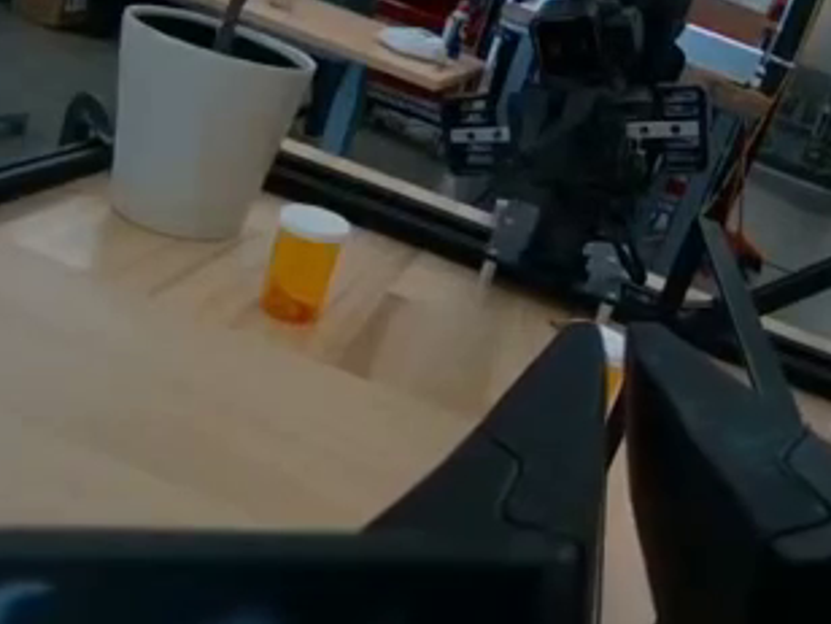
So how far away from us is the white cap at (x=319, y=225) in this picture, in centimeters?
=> Maybe 55.6 cm.
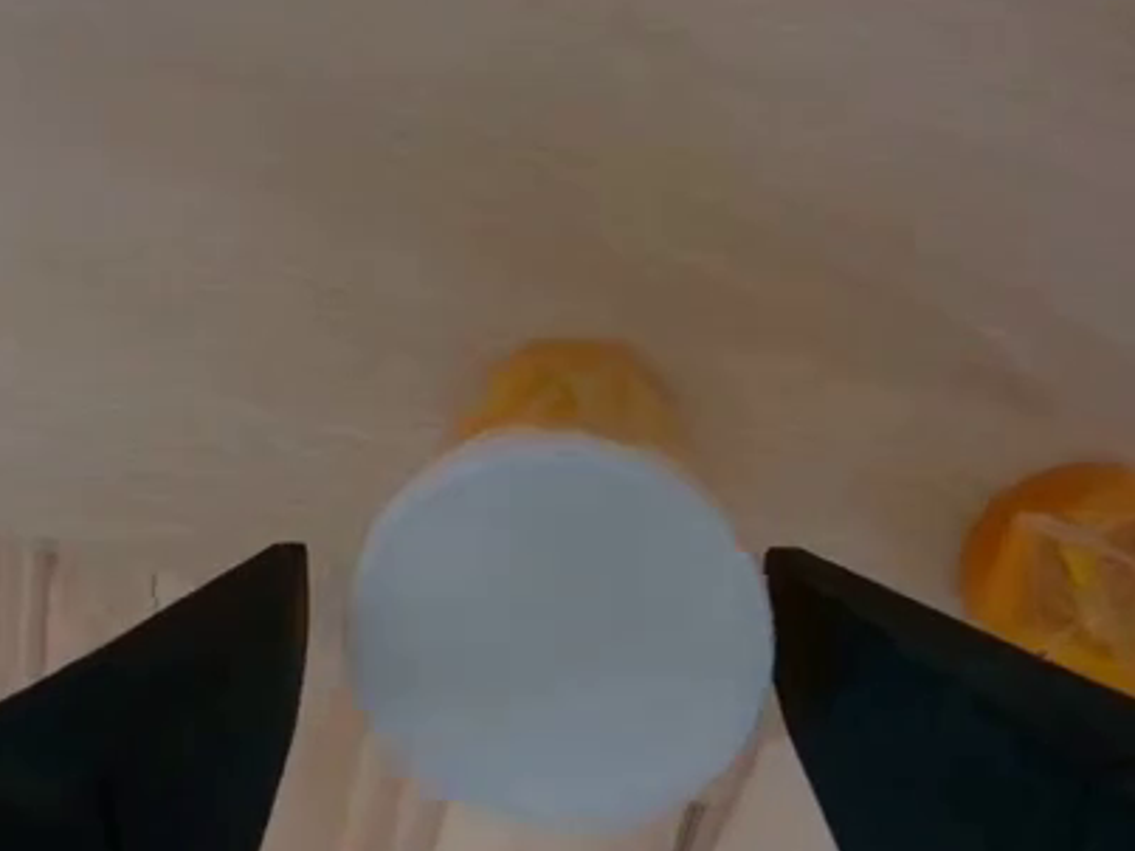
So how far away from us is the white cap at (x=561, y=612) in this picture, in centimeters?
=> Maybe 9.1 cm.
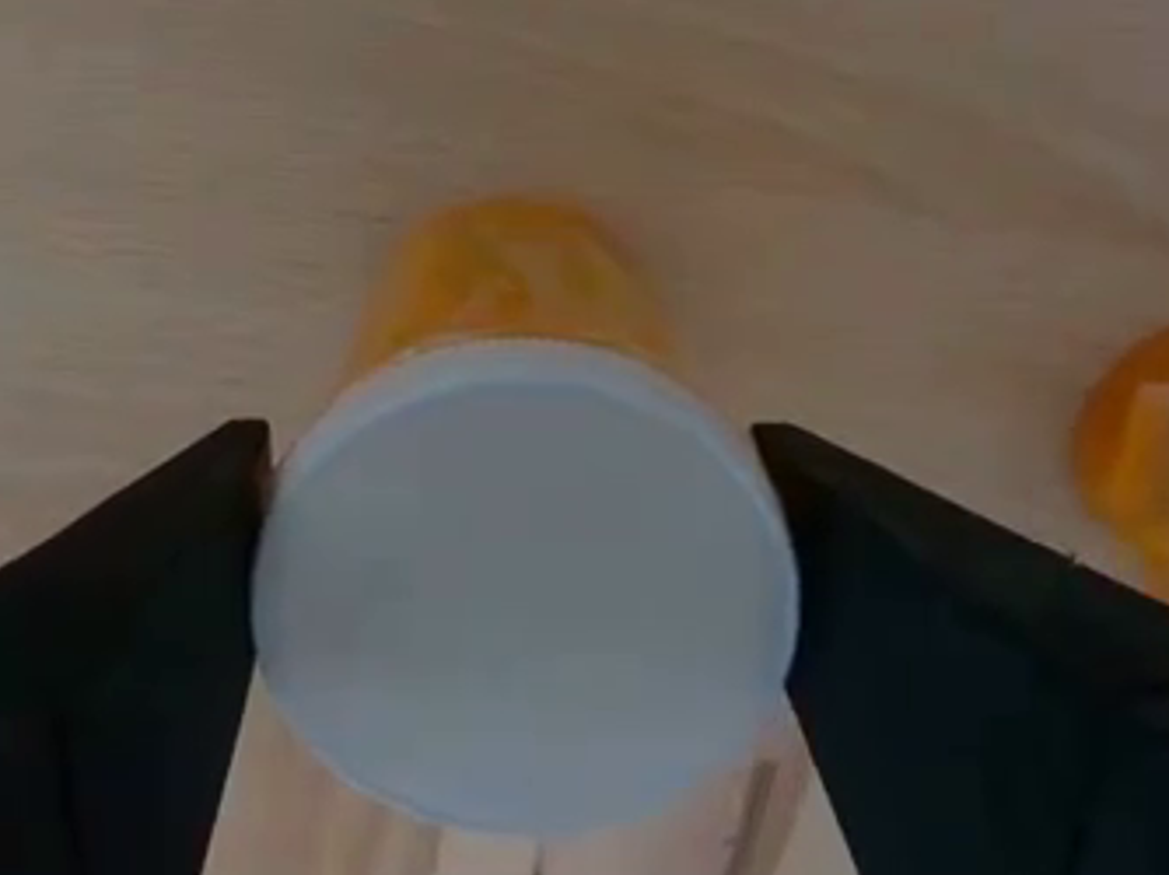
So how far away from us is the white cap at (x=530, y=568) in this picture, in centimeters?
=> Maybe 8.8 cm.
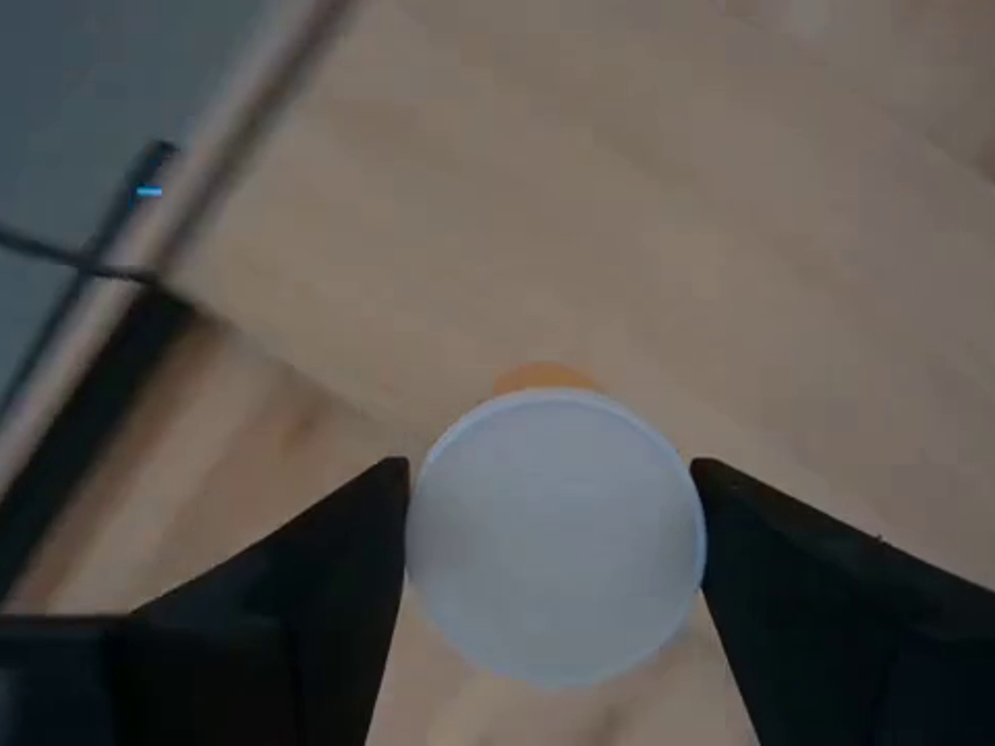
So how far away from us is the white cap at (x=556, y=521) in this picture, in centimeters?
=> Maybe 9.4 cm.
